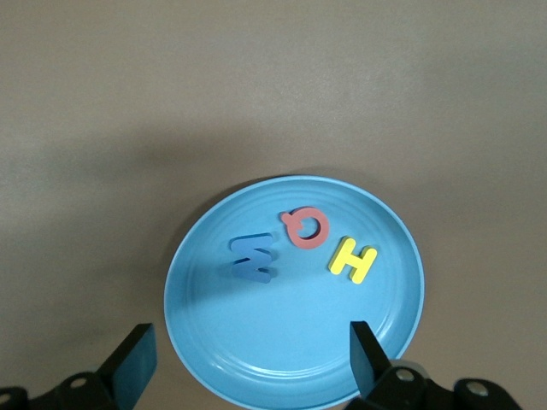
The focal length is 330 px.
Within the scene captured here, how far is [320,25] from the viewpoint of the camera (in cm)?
23.2

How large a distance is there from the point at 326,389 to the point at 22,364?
0.247 m

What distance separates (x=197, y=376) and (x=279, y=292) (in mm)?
89

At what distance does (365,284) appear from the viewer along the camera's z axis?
0.269 metres

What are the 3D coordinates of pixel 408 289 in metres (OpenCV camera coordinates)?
(0.106, 0.066, 0.261)

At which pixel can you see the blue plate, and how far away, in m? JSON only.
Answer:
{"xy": [291, 342], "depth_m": 0.274}

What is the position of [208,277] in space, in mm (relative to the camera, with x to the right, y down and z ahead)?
(-52, 55, 256)

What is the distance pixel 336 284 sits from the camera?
10.55 inches

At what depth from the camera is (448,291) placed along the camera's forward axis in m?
0.283

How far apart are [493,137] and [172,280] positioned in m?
0.270

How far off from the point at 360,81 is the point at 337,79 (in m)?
0.017

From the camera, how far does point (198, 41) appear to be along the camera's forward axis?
22.8 centimetres

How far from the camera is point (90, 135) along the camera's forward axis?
234 millimetres

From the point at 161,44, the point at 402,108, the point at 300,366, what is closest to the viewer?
the point at 161,44

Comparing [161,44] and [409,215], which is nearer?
[161,44]

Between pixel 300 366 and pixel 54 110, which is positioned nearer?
pixel 54 110

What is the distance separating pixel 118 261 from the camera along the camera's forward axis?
0.832ft

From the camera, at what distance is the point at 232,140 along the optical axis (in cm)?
24.3
